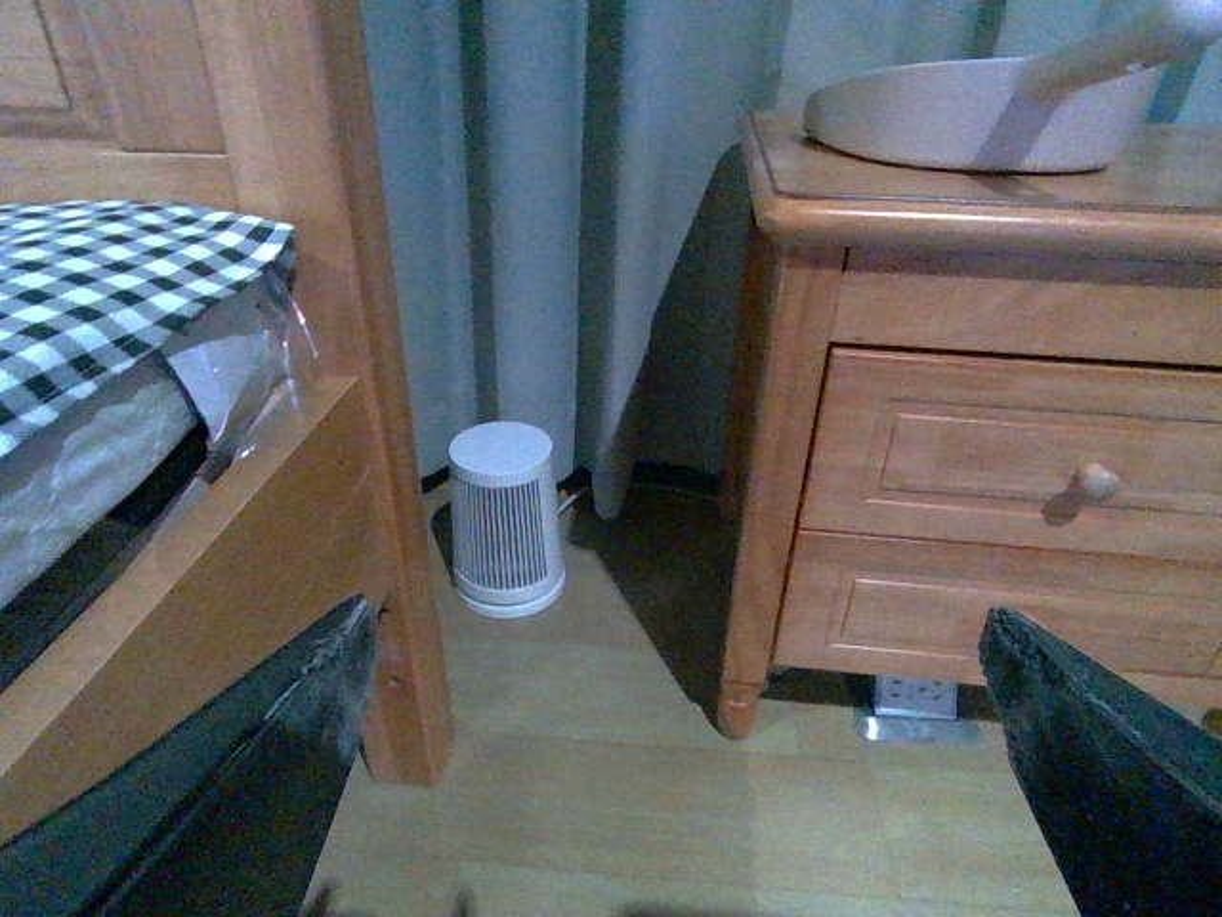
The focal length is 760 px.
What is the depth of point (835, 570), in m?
0.565
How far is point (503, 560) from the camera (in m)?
0.842
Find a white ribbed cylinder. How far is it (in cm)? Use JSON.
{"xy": [506, 518], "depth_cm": 81.8}
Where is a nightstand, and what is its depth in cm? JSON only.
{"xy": [917, 440], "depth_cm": 49.1}
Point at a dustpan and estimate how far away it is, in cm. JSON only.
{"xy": [974, 115], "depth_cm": 46.0}
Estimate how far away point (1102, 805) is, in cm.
7.9
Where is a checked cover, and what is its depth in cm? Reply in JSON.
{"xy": [113, 285], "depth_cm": 29.4}
